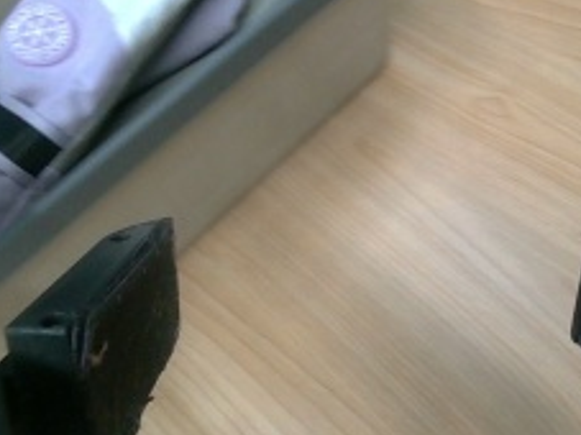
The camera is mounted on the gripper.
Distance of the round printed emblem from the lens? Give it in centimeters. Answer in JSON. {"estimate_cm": 24.0}
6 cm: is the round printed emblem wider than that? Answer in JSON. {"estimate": false}
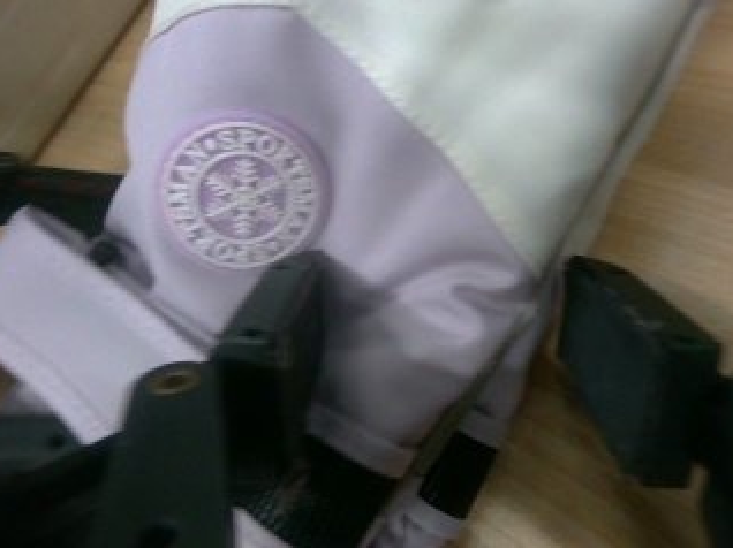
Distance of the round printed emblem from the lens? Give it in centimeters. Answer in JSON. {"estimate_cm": 9.9}
